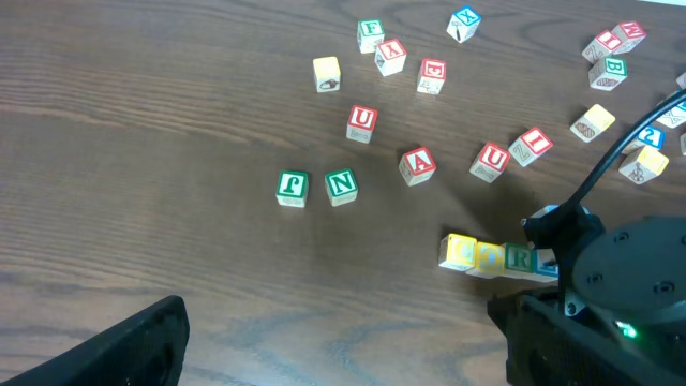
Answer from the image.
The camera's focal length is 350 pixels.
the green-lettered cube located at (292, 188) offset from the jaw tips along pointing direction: 27 centimeters
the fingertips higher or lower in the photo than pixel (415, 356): Higher
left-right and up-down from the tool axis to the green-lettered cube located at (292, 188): Left 6 centimeters and down 9 centimeters
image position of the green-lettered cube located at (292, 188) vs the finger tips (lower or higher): Higher
